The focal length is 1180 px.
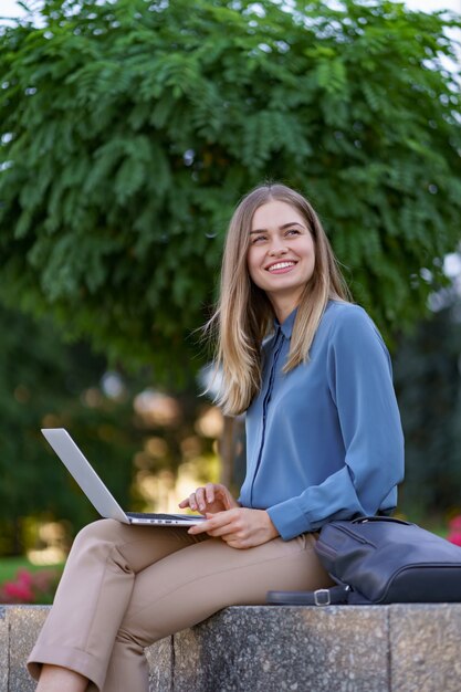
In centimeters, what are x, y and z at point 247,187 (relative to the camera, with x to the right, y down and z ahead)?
(9, -82, 610)

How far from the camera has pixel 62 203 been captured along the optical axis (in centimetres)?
624

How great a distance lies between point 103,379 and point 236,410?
21926 millimetres

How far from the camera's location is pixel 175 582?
3.00 m

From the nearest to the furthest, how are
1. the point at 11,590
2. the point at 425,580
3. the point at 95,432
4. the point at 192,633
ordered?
the point at 425,580 → the point at 192,633 → the point at 11,590 → the point at 95,432

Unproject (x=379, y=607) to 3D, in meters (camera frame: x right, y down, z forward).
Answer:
(0.33, 0.58, 2.64)

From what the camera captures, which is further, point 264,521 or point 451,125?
point 451,125

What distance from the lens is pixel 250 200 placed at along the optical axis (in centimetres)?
347

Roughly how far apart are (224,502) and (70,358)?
847 inches

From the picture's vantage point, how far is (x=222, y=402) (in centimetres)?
352

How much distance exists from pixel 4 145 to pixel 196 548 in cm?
377

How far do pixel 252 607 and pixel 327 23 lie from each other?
389 centimetres

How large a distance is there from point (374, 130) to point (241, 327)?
2883 mm

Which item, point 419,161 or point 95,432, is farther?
point 95,432

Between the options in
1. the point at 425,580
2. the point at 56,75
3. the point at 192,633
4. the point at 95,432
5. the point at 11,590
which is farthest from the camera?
the point at 95,432

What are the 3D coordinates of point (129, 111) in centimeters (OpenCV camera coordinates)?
(-51, -119, 601)

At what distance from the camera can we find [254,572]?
299 centimetres

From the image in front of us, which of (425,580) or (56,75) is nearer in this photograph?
(425,580)

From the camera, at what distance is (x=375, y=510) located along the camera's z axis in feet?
9.89

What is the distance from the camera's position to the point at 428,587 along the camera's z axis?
2629 millimetres

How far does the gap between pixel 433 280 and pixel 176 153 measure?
1.70 m

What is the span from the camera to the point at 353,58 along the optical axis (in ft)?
19.2

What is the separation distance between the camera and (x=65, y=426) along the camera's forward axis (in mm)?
23734
